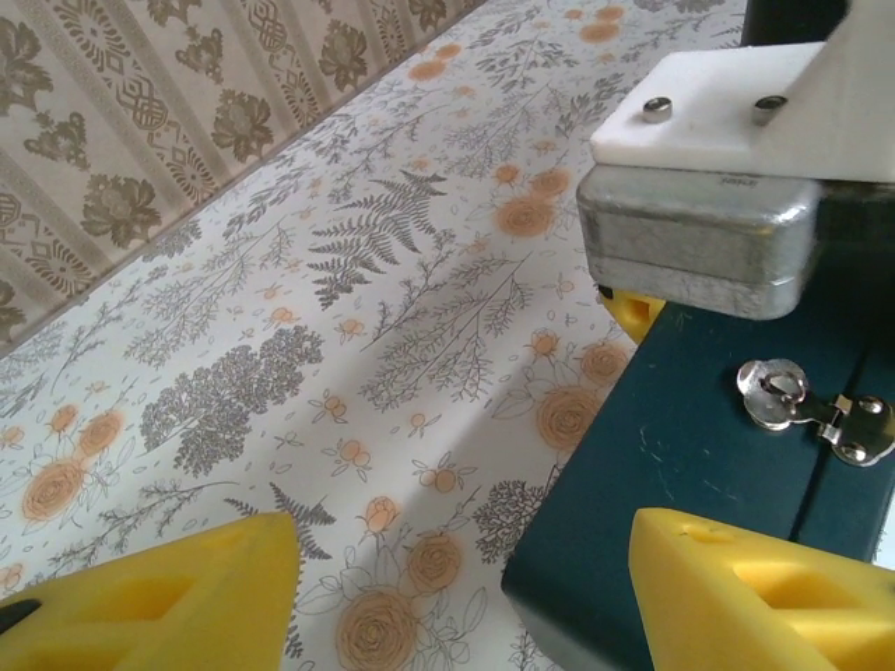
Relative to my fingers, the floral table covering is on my left.
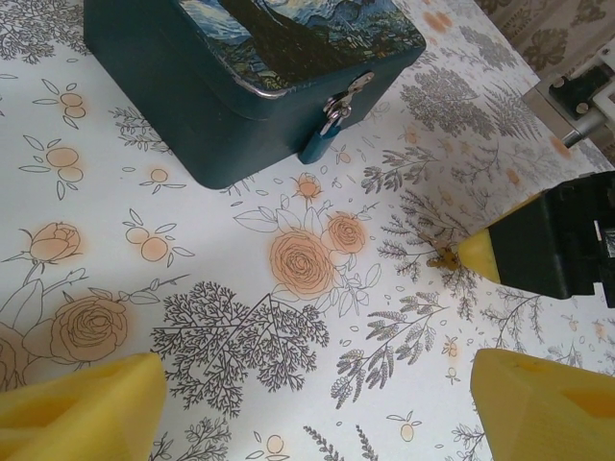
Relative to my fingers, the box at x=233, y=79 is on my left.
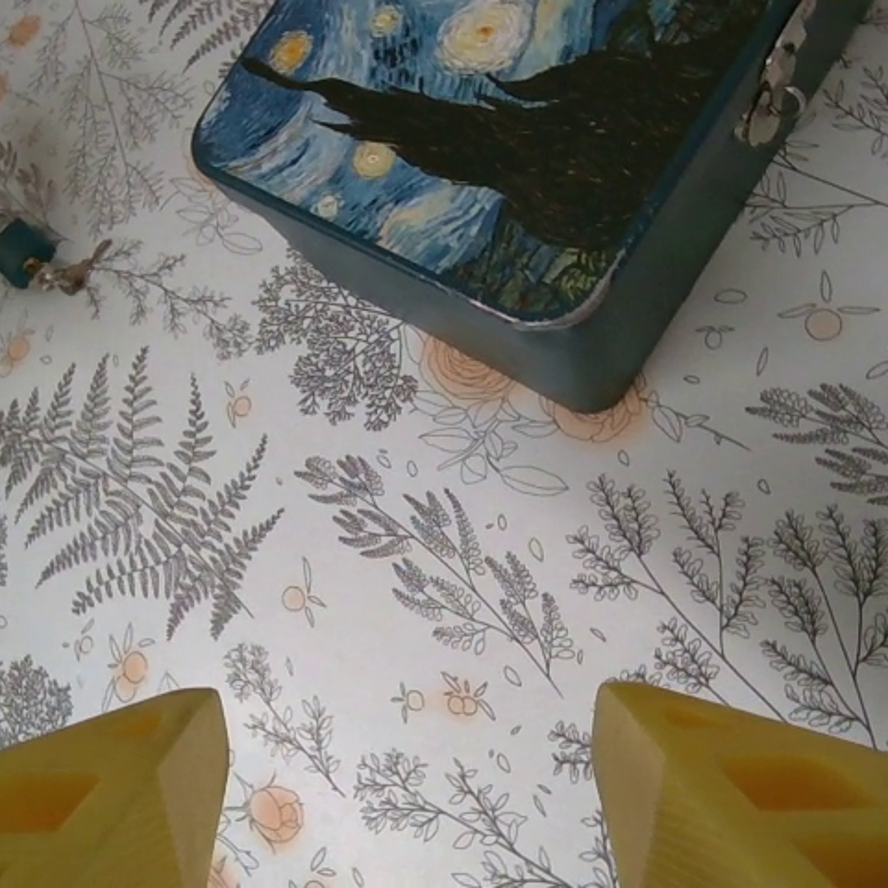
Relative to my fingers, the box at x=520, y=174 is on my right.
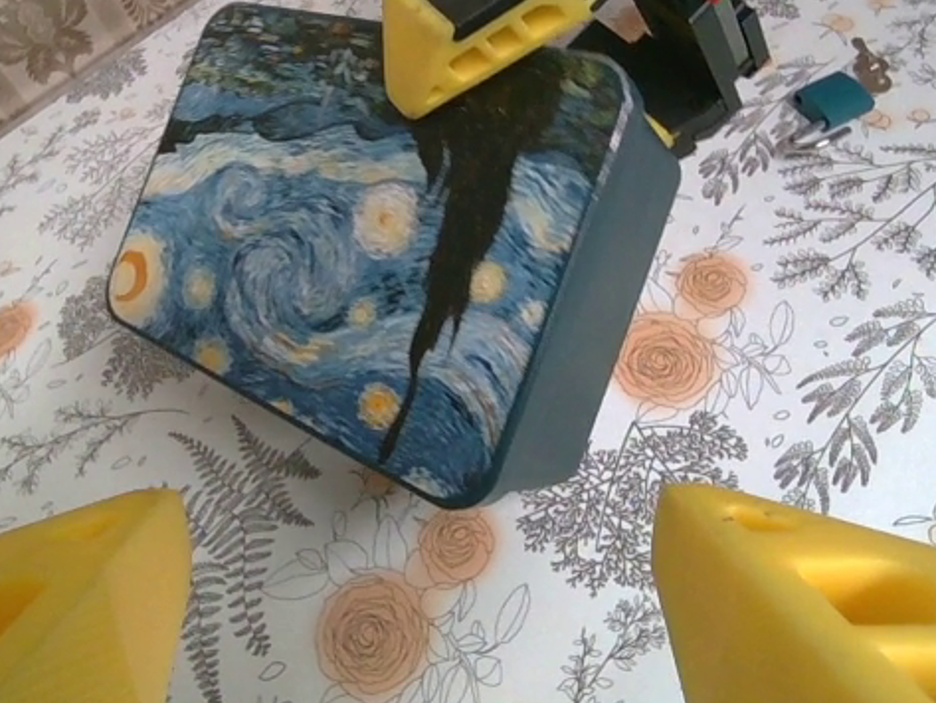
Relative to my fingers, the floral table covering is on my right.
